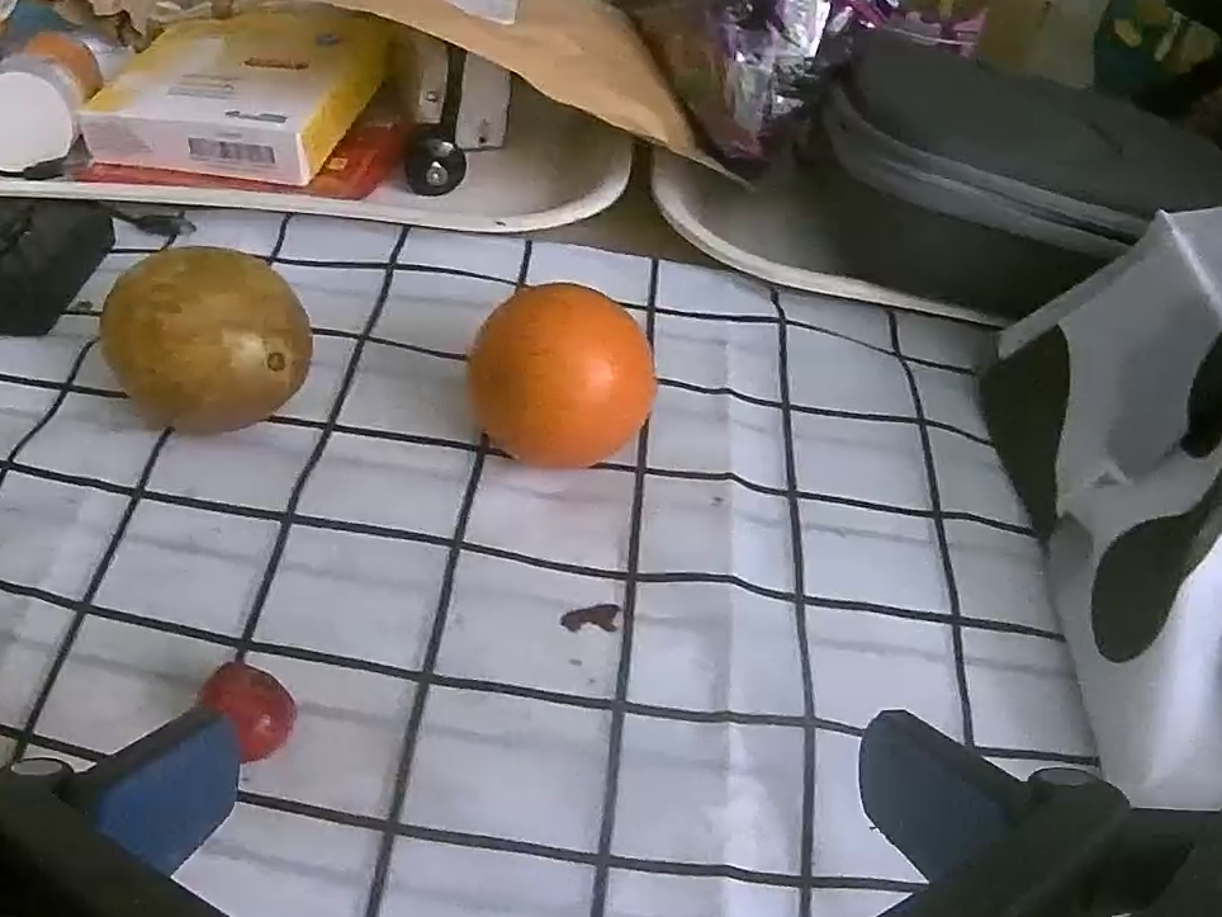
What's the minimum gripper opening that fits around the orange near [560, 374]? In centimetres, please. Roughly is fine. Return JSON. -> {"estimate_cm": 5}
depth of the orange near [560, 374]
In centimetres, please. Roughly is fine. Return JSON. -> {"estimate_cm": 25}
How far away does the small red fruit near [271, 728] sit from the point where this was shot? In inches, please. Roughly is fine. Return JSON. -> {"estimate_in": 8}
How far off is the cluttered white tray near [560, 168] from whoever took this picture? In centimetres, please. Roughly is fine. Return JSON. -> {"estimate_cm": 38}
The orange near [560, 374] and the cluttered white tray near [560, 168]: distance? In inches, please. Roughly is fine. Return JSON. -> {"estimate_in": 7}
